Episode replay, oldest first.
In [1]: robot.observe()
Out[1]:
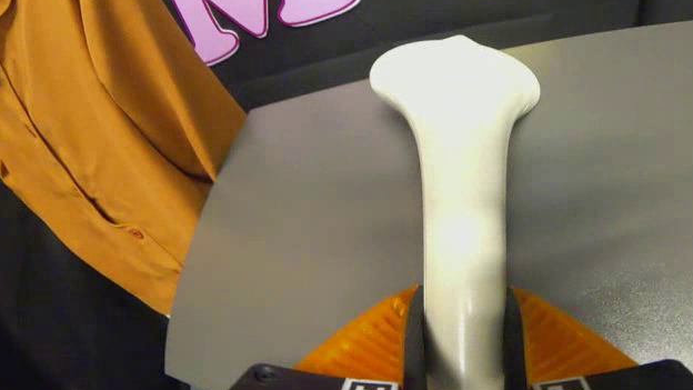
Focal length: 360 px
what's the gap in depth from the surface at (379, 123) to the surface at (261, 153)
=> The surface at (261, 153) is 4.4 cm farther back.
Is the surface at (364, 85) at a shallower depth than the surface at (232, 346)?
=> No.
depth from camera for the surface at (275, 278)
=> The camera is 23.4 cm from the surface at (275, 278).
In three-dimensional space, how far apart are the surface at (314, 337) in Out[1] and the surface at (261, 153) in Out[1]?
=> I get 20.0 cm.
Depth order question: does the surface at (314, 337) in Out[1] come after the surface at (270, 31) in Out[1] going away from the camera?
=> No.
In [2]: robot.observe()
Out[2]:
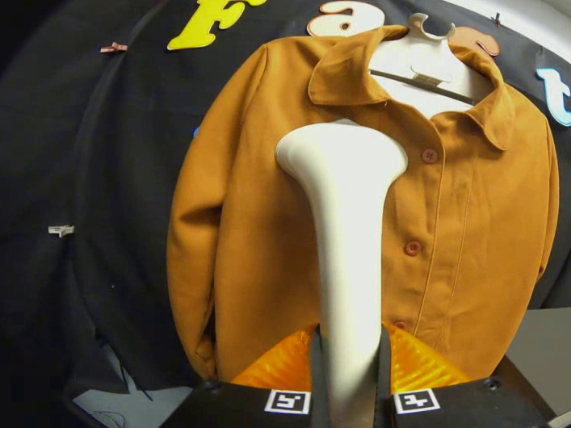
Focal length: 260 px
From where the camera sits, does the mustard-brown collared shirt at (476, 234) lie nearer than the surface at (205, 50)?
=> Yes.
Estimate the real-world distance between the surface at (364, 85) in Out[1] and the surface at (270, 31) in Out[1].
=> 36.3 cm
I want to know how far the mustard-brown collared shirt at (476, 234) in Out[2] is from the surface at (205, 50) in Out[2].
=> Straight line: 81.2 cm.
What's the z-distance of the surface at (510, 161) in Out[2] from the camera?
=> Roughly 19.6 cm.
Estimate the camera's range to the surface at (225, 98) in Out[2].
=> I'd say 25.0 cm.
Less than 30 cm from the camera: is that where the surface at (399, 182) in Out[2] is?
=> Yes.
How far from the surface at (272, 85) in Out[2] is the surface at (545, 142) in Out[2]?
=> About 33.0 cm apart.
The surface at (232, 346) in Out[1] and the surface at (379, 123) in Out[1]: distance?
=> roughly 22.4 cm
